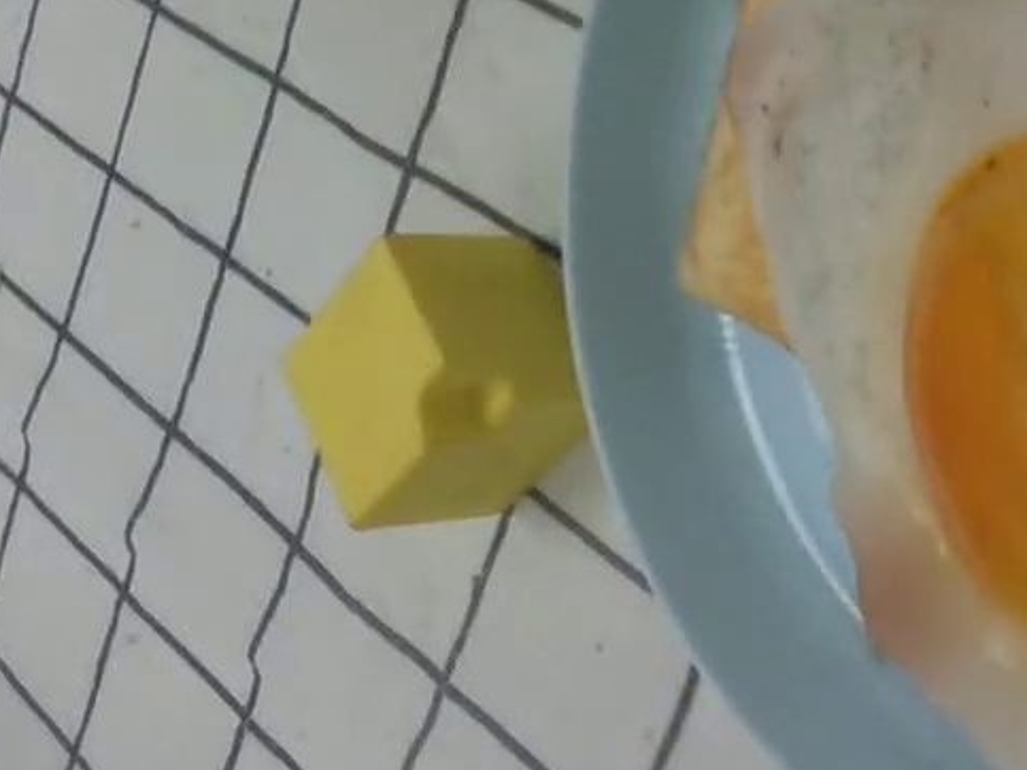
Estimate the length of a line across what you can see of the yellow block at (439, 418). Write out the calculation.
Physical size ≈ 4.9 cm
Edge pixels: (407, 237), (457, 518)
Size in pixels = √((457 − 407)² + (518 − 237)²) = 285 px
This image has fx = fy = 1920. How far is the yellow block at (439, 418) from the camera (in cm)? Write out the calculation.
Distance = focal length × physical size ÷ size in pixels = 1920 × 4.9 ÷ 285 = 33.0 cm
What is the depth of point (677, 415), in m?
0.30
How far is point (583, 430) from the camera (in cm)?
32.9
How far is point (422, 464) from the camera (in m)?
0.31
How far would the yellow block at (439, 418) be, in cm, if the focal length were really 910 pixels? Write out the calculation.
Distance = focal length × physical size ÷ size in pixels = 910 × 4.9 ÷ 285 = 15.6 cm
